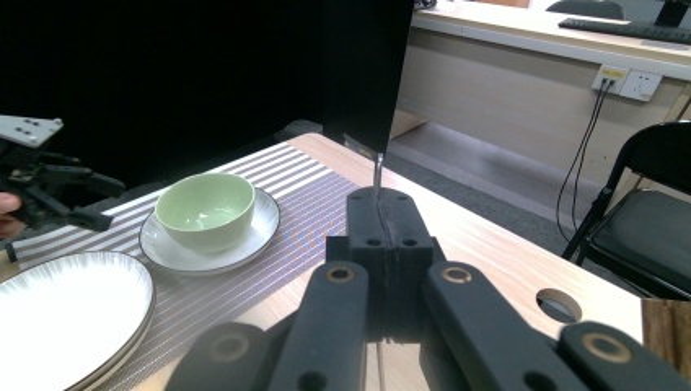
In order to be centred horizontally, the white saucer at (188,263) would have to be shifted to the right.
Given the location of the white saucer at (188,263), the move that brings the bowl at (204,206) there in camera terms is 0.0 cm left, 7.1 cm down and 5.3 cm back.
